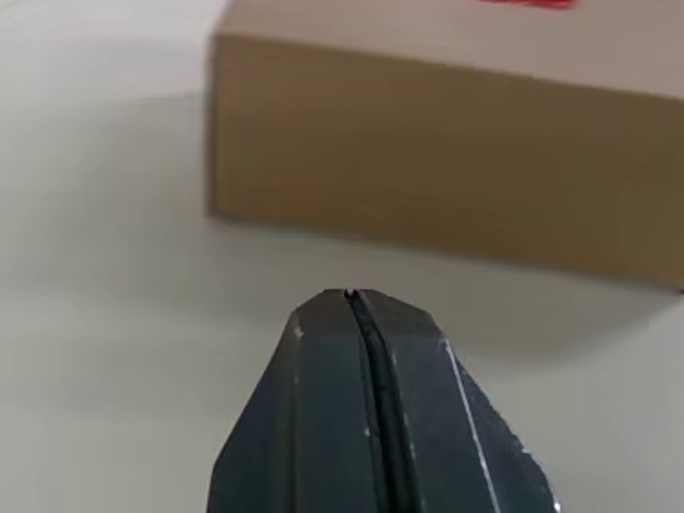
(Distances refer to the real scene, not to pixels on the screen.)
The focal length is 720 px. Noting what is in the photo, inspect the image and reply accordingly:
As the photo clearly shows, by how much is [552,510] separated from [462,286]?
0.505ft

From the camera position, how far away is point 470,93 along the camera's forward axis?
18.9 centimetres

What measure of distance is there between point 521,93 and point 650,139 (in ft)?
0.118

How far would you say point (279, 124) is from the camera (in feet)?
0.656

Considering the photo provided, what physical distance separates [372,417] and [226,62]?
0.146 meters

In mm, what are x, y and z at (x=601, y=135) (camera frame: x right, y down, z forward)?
(67, -32, 192)

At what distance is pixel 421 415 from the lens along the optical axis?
65 millimetres

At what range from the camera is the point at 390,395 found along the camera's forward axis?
6.8 cm

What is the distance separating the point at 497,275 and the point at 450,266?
1.4cm

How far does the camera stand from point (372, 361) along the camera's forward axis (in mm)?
72

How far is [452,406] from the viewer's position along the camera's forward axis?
0.067m

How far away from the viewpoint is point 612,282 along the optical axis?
0.223m

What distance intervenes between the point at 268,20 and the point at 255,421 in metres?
0.149

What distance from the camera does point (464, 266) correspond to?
0.220 meters

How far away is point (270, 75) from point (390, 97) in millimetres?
32

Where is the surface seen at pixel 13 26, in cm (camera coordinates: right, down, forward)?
(-14.9, -10.5, 31.7)

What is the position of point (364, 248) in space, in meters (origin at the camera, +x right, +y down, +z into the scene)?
(0.007, -0.002, 0.221)

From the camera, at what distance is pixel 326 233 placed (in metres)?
0.222
